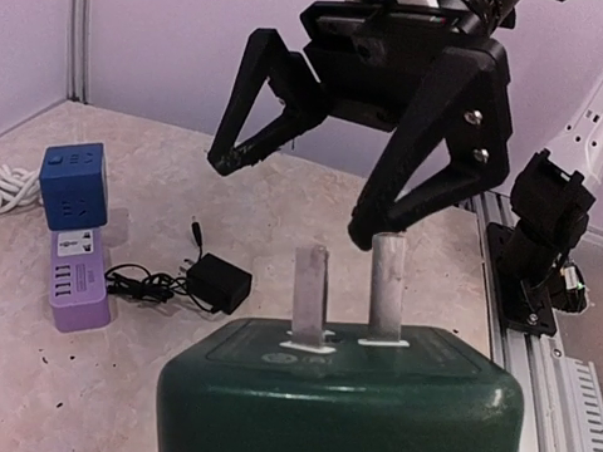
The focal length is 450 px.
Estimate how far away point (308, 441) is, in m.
0.055
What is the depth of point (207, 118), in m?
0.726
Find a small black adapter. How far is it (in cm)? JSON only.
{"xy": [216, 283], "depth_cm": 37.1}
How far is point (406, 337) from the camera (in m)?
0.084
